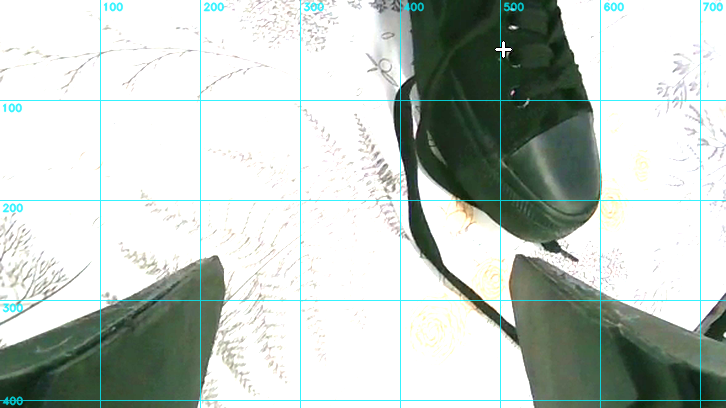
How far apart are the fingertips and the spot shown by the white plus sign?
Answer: Distance is 12.3 centimetres.
